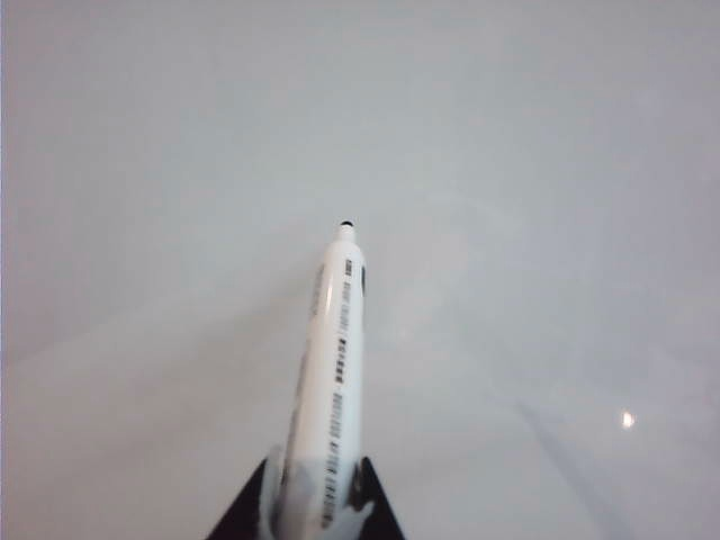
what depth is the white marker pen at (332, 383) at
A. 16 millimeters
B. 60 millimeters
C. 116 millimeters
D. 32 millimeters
C.
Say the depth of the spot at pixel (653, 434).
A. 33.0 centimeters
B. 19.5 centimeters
B.
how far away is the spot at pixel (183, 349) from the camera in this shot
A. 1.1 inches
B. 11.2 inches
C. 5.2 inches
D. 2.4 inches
B.
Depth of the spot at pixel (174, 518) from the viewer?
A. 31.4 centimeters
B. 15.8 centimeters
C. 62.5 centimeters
A.
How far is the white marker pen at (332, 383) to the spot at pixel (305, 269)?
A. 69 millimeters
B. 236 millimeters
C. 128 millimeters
C.
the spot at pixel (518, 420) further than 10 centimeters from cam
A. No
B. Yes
B.
